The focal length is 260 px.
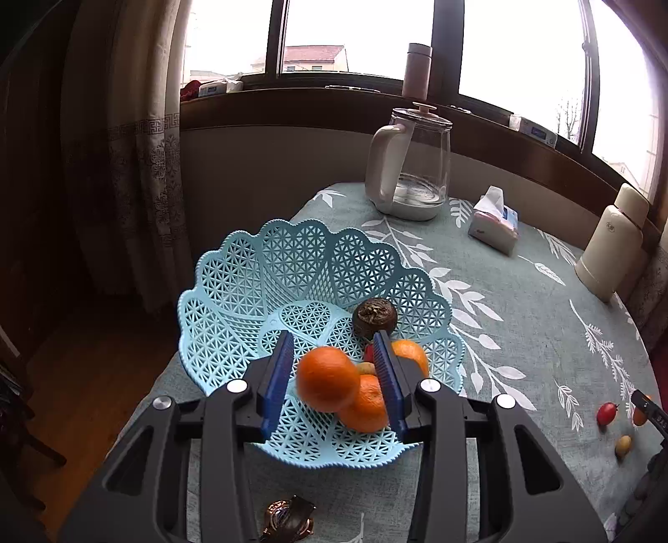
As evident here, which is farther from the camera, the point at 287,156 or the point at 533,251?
the point at 287,156

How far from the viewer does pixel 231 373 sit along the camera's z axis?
158 mm

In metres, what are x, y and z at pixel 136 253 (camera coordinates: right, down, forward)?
(-0.800, -0.081, 0.829)

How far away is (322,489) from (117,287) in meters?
1.50

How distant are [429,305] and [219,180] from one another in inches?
30.98

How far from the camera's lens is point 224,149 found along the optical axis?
27.40 inches

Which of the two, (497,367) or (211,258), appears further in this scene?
(497,367)

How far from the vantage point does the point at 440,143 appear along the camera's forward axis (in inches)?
14.55

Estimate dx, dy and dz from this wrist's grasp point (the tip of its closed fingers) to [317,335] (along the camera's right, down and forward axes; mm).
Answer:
(-12, 19, 89)

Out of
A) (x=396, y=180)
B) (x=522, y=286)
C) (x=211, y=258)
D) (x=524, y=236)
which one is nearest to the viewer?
(x=211, y=258)

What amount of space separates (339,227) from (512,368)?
0.29m

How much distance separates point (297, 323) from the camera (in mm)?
223

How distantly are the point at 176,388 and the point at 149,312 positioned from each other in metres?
1.12

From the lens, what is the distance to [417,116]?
340 millimetres

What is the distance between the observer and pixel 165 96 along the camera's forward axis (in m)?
0.52

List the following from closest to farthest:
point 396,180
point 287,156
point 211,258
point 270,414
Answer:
point 270,414 < point 211,258 < point 396,180 < point 287,156

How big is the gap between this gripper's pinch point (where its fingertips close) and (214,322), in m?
0.10

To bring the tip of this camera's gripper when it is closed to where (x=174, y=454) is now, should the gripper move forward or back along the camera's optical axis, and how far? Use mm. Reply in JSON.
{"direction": "back", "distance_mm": 81}

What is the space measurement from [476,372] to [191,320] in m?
0.25

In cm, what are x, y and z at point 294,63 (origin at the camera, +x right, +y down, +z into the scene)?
(-11.9, -68.6, 62.4)

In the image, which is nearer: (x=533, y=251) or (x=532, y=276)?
(x=532, y=276)

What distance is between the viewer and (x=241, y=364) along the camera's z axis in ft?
0.58

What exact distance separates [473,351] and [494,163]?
53.7 cm

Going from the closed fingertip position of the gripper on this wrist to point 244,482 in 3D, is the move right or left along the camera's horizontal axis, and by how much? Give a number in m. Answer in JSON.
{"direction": "left", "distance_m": 0.020}

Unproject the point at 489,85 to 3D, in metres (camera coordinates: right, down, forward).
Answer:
(0.479, -0.571, 0.508)

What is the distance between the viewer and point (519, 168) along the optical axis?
494mm

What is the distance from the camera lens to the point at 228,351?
0.561ft
